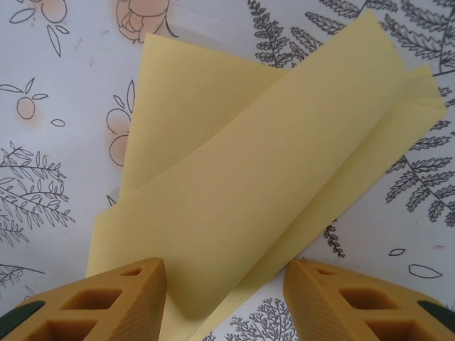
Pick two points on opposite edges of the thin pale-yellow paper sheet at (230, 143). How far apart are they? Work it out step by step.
Actual size ~ 7.6 cm
Endpoints: (144, 54), (317, 233)
Size in the image = sqrt((317 - 144)**2 + (233 - 54)**2) = 249 px
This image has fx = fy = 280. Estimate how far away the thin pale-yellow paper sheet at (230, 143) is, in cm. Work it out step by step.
Distance from the camera = focal length * actual size / size in the image = 280 * 7.6 / 249 = 8.5 cm
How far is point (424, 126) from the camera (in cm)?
7.2
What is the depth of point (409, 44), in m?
0.069
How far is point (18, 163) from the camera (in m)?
0.109
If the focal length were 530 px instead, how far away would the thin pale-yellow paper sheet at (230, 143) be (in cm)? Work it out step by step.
Distance from the camera = focal length * actual size / size in the image = 530 * 7.6 / 249 = 16.2 cm
